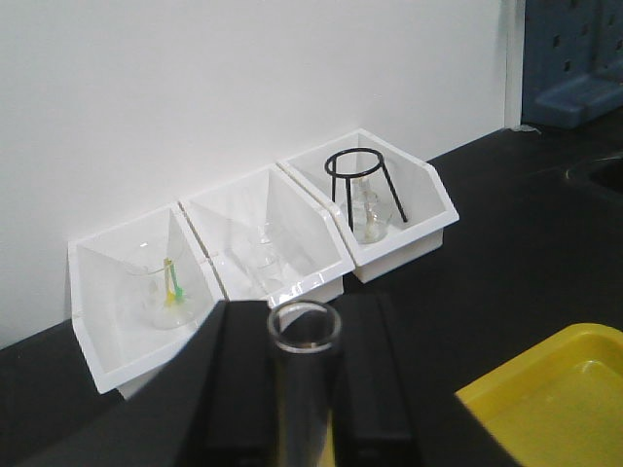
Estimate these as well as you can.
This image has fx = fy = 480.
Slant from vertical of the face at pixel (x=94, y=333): 5 deg
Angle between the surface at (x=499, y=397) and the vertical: 15 deg
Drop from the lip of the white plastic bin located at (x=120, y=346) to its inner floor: 0.109m
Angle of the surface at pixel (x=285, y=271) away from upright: 85 deg
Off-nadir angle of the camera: 55 deg
